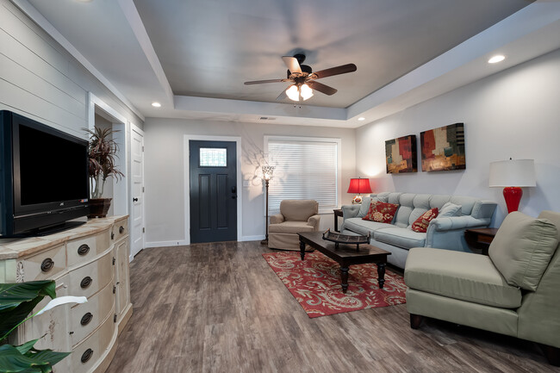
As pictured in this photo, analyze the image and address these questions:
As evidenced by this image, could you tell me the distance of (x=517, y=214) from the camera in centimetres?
216

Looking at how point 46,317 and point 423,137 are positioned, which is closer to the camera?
point 46,317

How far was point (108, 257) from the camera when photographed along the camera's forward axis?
1.79m

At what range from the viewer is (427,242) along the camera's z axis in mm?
3021

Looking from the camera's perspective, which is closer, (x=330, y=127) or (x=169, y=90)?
(x=169, y=90)

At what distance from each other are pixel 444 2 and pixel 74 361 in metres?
3.62

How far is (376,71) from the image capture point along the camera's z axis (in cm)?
361

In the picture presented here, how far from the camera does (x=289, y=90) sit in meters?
3.23

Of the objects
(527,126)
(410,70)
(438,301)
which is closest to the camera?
(438,301)

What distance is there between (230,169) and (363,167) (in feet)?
9.28

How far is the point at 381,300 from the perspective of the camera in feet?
8.63

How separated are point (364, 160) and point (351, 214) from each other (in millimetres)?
1454

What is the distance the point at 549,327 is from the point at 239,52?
3.55m

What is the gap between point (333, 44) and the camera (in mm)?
2896

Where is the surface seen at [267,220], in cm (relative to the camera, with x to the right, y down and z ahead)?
(-25, 69, 527)

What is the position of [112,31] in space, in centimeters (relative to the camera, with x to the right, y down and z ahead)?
(-135, -125, 212)

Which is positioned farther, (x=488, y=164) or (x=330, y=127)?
(x=330, y=127)

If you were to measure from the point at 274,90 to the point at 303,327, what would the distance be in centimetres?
340

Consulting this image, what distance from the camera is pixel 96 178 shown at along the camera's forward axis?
2158 millimetres

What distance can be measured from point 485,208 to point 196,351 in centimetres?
336

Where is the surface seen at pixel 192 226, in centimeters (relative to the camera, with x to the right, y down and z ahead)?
(-168, 76, 506)

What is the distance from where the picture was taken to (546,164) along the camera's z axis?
2656mm

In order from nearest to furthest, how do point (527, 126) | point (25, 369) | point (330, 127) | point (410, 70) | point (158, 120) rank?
point (25, 369), point (527, 126), point (410, 70), point (158, 120), point (330, 127)
